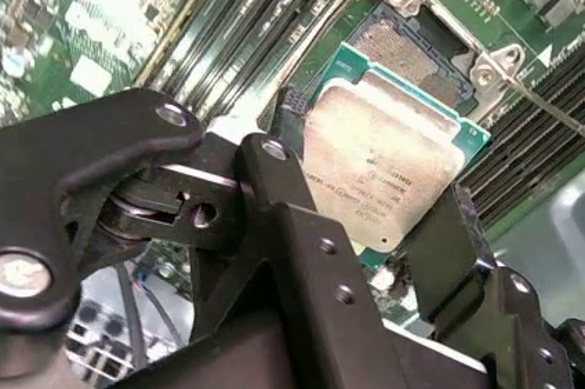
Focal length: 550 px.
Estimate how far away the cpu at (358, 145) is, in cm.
15.7
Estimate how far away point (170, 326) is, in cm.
32.0
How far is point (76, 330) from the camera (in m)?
0.310
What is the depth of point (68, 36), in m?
0.212
